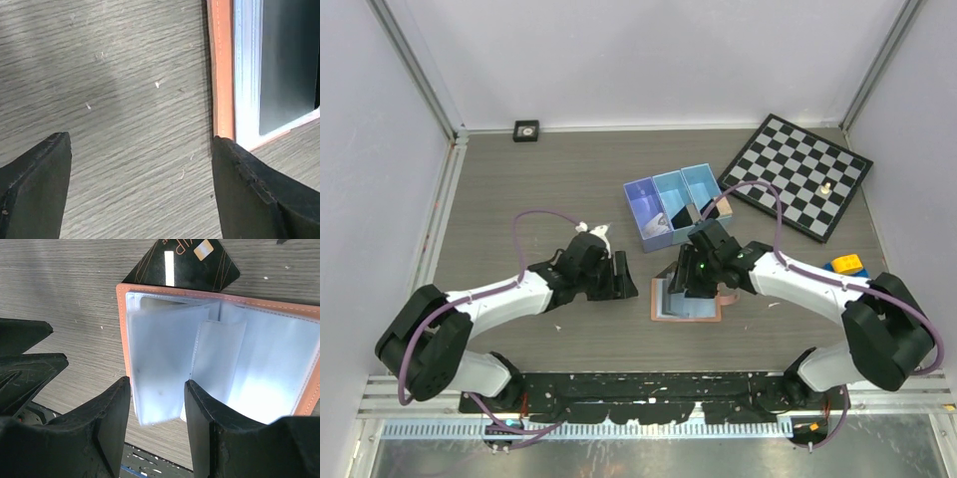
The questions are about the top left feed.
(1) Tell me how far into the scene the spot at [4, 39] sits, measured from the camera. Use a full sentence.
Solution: The spot at [4, 39] is at a depth of 141 mm.
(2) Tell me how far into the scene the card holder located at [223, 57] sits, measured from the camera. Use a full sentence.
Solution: The card holder located at [223, 57] is at a depth of 191 mm.
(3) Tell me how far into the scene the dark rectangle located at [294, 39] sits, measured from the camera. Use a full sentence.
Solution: The dark rectangle located at [294, 39] is at a depth of 211 mm.
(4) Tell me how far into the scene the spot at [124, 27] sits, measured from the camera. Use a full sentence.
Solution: The spot at [124, 27] is at a depth of 166 mm.
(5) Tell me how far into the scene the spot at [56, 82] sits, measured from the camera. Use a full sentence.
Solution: The spot at [56, 82] is at a depth of 158 mm.
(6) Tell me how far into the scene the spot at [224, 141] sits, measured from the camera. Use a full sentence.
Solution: The spot at [224, 141] is at a depth of 134 mm.
